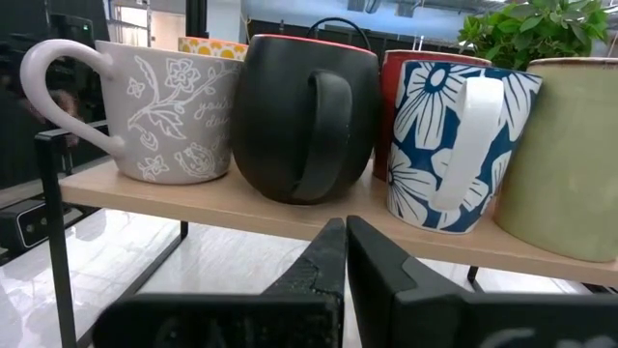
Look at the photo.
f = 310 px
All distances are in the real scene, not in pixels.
Operator: So how far is pixel column 219, row 154 from pixel column 4, row 111?
Robot: 283.3 cm
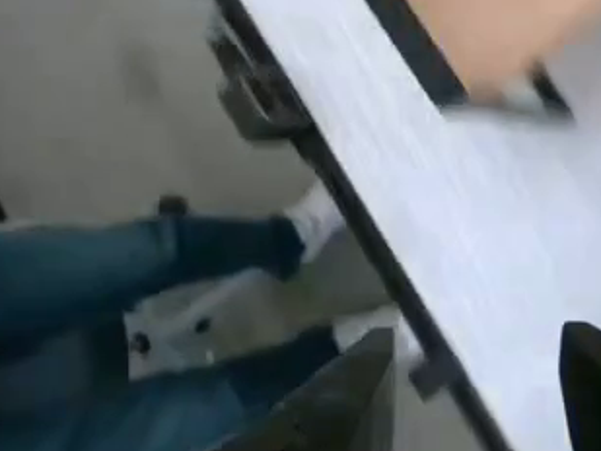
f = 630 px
Operator: So how far is pixel column 261, row 63 from pixel column 251, row 173?
Robot: 117.5 cm
